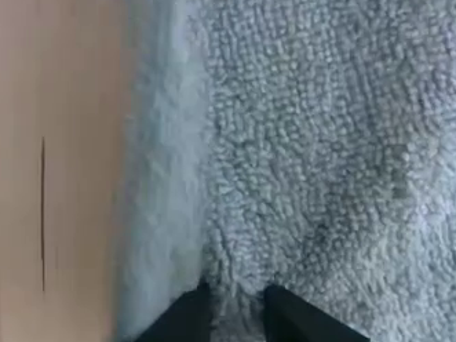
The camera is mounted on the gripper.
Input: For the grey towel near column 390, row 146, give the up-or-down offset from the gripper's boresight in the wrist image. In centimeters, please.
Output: Up: 3.9 centimetres.
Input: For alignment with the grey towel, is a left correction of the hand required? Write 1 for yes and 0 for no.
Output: 0
